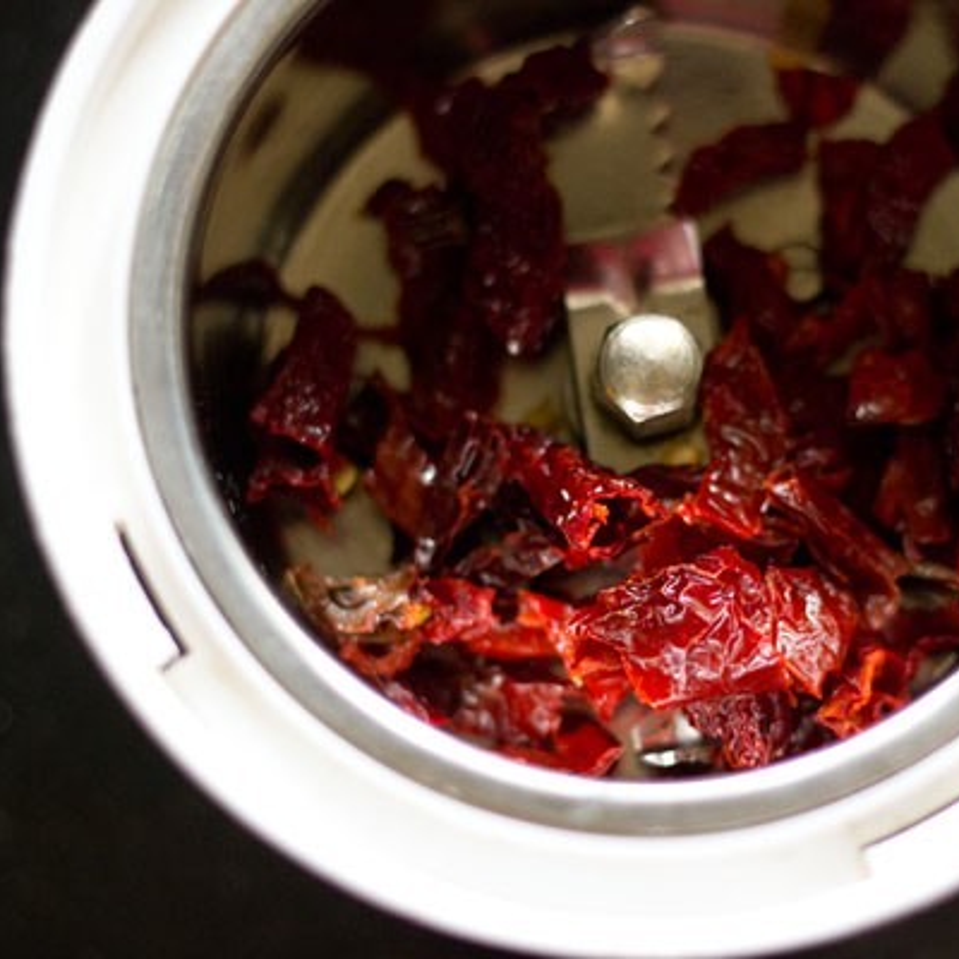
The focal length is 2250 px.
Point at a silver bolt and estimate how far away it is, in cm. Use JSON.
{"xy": [650, 375], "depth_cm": 20.1}
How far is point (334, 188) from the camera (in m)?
0.213
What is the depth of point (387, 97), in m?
0.212
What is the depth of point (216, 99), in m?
0.177
